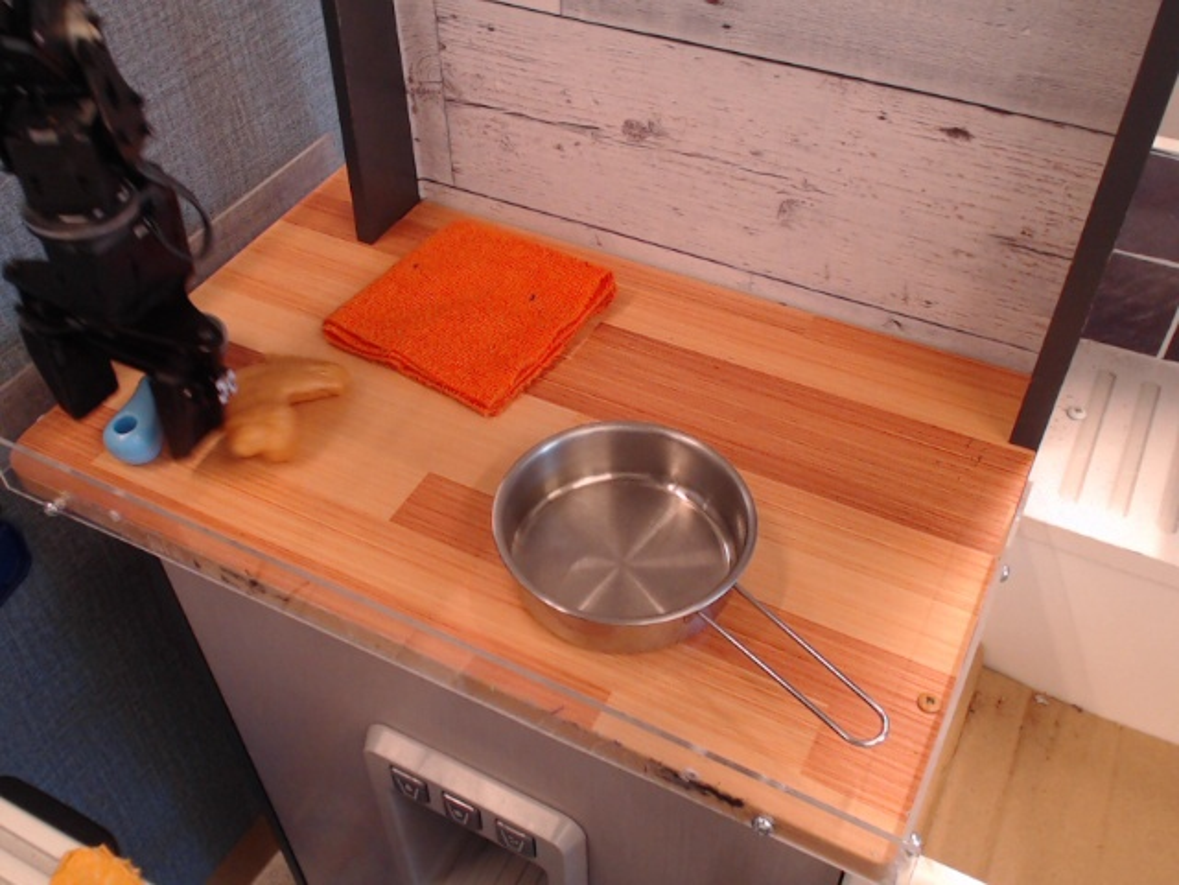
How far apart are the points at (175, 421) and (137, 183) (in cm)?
9.3
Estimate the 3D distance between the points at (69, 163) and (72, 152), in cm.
0.5
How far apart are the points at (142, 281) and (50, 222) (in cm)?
4.3
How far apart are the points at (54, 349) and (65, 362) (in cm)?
0.9
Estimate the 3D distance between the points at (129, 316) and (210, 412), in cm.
5.7
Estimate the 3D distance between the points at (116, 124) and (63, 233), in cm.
4.3
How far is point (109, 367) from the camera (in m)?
0.49
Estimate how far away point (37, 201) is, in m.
0.40
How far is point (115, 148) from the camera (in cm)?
39.1
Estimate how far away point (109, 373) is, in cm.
49.5
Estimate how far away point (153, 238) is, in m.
0.43
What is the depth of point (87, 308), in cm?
43.1
